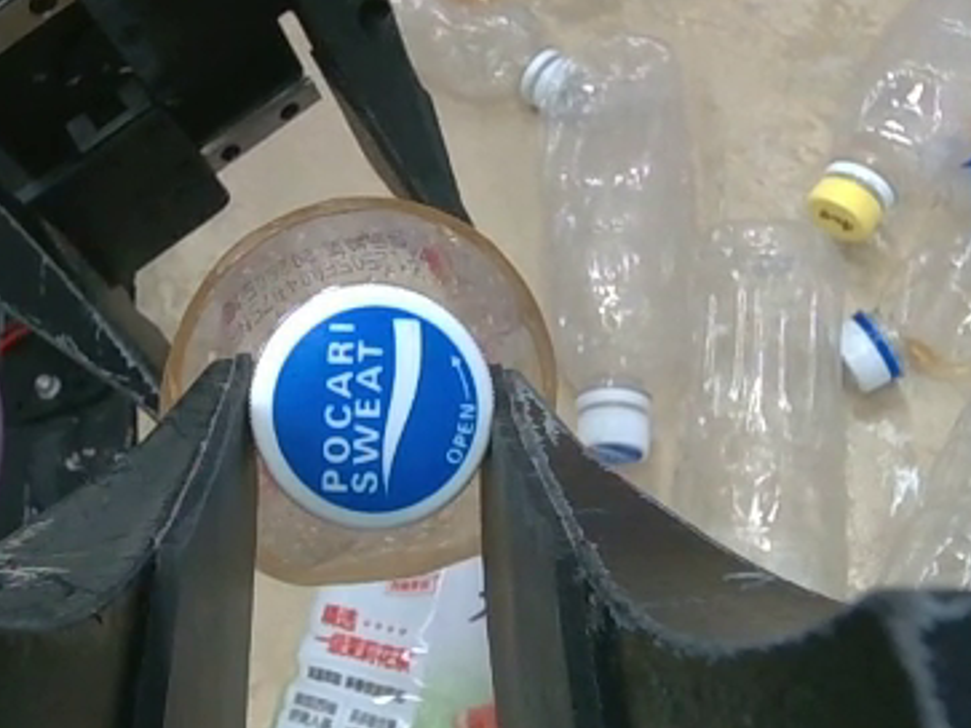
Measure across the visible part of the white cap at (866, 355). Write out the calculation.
True size ≈ 3.0 cm
Edge pixels: (848, 320), (882, 387)
Size in pixels = √((882 - 848)² + (387 - 320)²) = 75 px
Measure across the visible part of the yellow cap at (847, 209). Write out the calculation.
True size ≈ 2.9 cm
Edge pixels: (811, 191), (876, 224)
Size in pixels = √((876 - 811)² + (224 - 191)²) = 73 px
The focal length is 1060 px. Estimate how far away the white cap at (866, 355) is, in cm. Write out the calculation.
Depth = focal length × true size / size in pixels = 1060 × 3.0 / 75 = 42.4 cm
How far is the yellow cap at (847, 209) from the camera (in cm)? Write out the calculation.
Depth = focal length × true size / size in pixels = 1060 × 2.9 / 73 = 42.1 cm
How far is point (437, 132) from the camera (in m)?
0.242
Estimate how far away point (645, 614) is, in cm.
6.2
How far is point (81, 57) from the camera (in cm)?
24.0
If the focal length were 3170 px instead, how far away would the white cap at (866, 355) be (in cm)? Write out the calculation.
Depth = focal length × true size / size in pixels = 3170 × 3.0 / 75 = 126.8 cm
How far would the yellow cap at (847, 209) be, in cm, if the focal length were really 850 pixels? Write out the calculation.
Depth = focal length × true size / size in pixels = 850 × 2.9 / 73 = 33.8 cm
